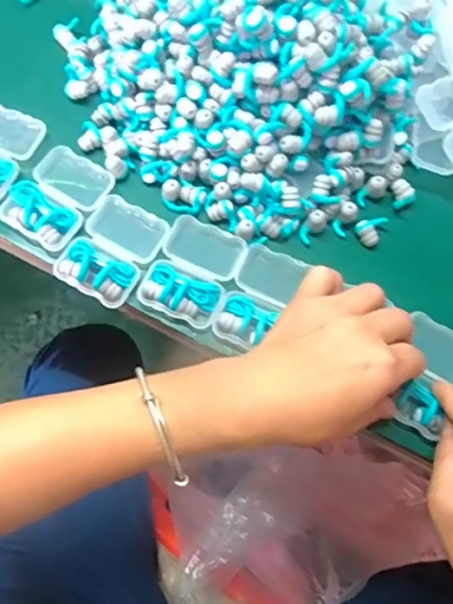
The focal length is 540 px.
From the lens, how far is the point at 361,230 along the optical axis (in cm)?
41.2

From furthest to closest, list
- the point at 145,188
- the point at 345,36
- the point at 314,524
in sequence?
the point at 314,524 > the point at 145,188 > the point at 345,36

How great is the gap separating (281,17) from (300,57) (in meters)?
0.029

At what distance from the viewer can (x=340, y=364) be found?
29.7cm

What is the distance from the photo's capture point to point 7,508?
0.258 meters

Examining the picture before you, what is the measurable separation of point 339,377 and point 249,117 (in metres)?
0.204

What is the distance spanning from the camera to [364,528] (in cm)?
81.1

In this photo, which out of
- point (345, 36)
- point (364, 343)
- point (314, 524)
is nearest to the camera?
point (364, 343)

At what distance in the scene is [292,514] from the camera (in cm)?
85.4

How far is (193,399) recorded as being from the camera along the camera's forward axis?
0.288 metres

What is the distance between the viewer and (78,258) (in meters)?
0.373

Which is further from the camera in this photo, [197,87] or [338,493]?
[338,493]

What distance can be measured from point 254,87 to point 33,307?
2.920 ft

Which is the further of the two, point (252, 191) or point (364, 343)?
point (252, 191)

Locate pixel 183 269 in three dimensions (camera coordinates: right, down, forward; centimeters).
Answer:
(-3.1, -2.3, 38.4)

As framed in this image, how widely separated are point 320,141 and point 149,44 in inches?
5.67

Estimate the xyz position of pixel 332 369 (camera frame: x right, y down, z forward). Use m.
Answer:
(0.056, 0.036, 0.296)

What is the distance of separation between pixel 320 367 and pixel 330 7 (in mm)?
248

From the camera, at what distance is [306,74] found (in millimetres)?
378

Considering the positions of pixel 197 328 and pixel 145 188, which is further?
pixel 145 188

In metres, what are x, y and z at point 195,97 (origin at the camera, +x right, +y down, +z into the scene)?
(-0.023, -0.147, 0.395)

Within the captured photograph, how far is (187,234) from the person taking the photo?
40.2 centimetres

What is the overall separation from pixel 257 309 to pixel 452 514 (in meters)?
0.168
